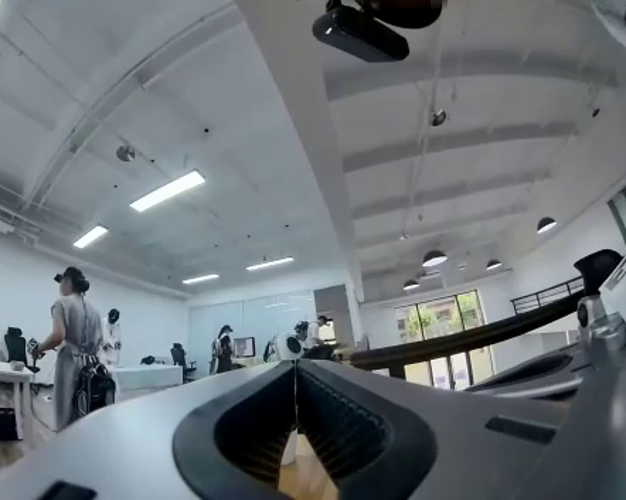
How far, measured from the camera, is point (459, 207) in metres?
5.124

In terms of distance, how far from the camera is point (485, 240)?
252.72 inches

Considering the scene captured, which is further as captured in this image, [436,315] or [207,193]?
[436,315]

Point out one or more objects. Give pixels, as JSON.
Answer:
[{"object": "ceiling", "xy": [268, 82]}]

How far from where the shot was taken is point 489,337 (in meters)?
0.789

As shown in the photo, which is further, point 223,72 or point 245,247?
point 245,247

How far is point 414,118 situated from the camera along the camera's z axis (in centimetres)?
281.6

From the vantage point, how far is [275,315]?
5.500 m

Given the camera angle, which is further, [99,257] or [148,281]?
[148,281]

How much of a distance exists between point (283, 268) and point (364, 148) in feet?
12.702

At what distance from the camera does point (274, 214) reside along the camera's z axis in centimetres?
453.0

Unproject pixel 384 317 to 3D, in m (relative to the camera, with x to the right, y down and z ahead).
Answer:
(2.384, 2.230, 6.757)

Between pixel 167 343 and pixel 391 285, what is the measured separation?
7.146m

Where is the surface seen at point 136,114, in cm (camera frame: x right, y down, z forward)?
(-211.7, -171.1, 189.2)

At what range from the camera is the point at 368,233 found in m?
5.798

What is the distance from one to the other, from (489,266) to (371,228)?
4739 mm

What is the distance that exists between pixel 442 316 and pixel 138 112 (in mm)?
8893

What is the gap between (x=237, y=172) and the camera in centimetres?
325.8
